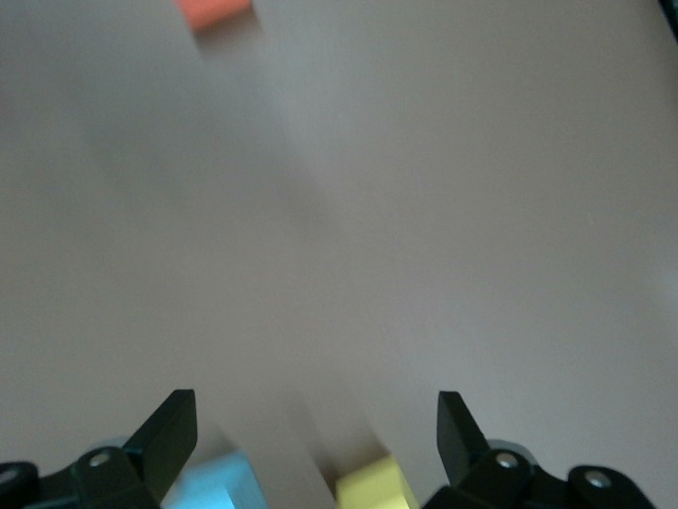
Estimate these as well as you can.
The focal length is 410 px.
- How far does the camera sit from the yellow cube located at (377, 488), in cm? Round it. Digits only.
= 36
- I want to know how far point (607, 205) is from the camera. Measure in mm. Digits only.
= 368
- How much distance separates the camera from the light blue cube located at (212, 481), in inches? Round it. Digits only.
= 13
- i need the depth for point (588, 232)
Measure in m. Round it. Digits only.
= 0.37
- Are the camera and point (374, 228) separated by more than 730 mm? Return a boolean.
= false
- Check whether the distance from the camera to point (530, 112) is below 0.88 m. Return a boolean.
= true
